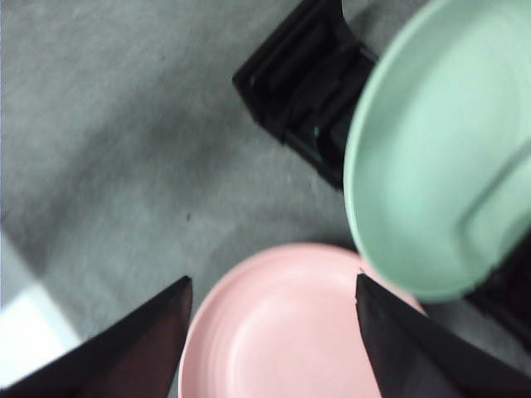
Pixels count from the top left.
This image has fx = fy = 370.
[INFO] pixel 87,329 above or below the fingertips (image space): Below
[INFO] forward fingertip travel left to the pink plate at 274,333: 15.0 cm
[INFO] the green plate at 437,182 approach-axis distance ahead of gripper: 14.5 cm
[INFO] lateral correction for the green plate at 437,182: Right
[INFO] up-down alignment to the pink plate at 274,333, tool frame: Down: 15.0 cm
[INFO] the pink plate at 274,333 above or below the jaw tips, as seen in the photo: Below
